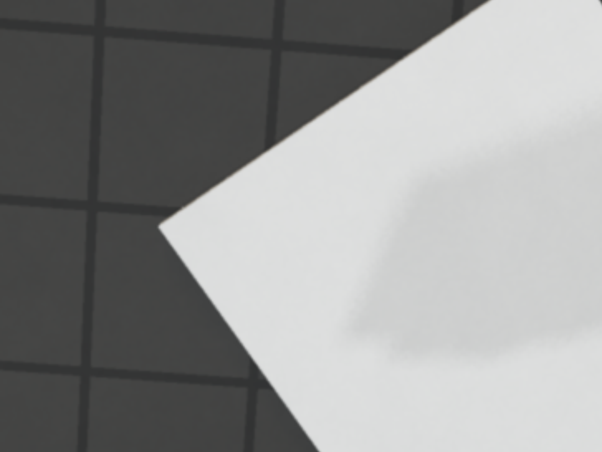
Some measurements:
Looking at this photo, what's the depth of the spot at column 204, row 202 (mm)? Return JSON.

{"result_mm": 123}

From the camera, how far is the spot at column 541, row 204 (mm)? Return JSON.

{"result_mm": 123}

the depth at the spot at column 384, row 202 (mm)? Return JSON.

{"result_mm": 123}

